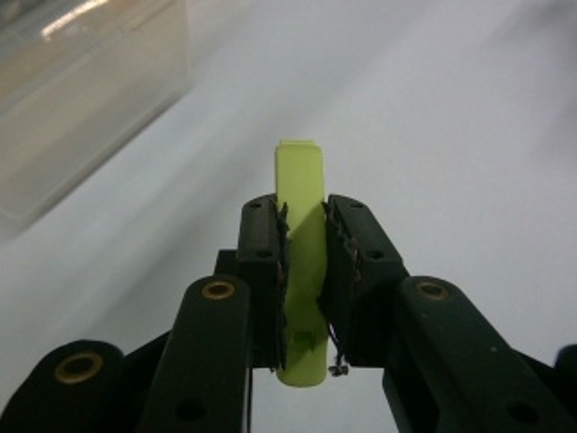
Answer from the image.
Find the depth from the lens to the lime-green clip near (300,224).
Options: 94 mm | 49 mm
94 mm
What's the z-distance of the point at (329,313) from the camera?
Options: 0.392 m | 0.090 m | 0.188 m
0.090 m
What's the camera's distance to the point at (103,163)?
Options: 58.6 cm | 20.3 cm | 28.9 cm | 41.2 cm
20.3 cm
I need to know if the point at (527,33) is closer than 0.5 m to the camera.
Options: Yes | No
Yes
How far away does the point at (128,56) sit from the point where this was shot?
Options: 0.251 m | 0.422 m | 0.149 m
0.149 m
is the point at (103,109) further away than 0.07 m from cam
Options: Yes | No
Yes
